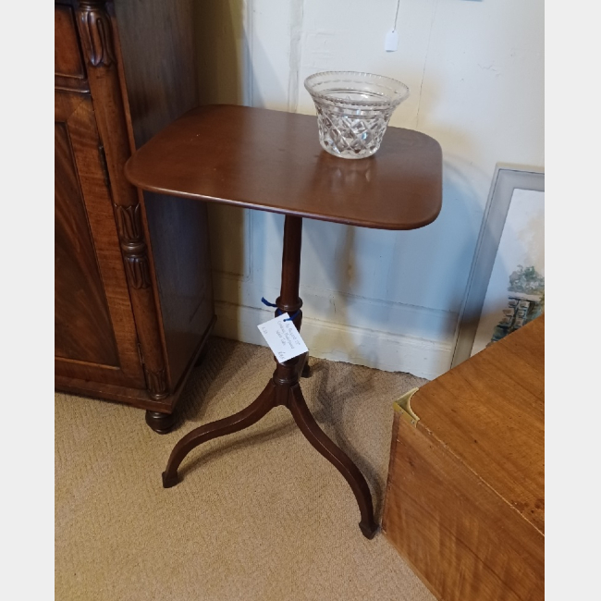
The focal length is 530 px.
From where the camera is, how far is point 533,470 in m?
0.73

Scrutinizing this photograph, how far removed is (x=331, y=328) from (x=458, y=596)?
0.79 metres

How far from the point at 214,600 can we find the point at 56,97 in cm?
97

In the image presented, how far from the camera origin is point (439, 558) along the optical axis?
3.00 feet

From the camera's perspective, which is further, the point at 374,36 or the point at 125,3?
the point at 374,36

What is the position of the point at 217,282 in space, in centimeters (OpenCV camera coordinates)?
(-24, -5, 156)

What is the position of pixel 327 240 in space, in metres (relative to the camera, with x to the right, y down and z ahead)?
(0.07, -0.16, 1.39)

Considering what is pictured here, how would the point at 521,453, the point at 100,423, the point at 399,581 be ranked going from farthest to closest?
the point at 100,423
the point at 399,581
the point at 521,453

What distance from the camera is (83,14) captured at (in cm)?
79

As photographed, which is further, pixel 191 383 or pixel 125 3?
pixel 191 383

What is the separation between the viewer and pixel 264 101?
4.01 ft

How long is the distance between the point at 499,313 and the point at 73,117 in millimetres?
1088

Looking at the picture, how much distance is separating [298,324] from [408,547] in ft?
1.56

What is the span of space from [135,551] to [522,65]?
4.17 feet

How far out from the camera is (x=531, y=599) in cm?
73

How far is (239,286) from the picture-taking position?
5.07 ft

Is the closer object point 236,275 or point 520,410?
point 520,410

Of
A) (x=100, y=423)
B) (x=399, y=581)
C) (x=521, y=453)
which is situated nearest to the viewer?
(x=521, y=453)

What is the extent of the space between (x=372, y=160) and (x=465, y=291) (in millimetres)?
621

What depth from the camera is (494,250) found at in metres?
1.30

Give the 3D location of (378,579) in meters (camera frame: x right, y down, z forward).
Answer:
(0.16, 0.57, 1.09)

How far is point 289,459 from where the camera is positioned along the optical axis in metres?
1.31

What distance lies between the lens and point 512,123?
1135 mm
